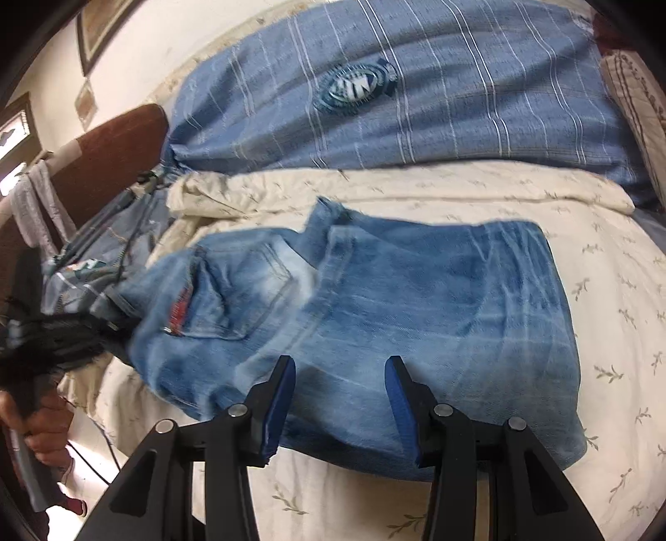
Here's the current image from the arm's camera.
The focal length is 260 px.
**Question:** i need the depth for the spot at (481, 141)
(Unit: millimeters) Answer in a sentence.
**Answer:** That's 284 millimetres.

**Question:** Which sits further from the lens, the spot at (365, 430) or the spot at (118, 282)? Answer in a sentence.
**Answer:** The spot at (118, 282) is farther.

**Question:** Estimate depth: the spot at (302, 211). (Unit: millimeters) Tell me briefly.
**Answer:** 375 millimetres or so.

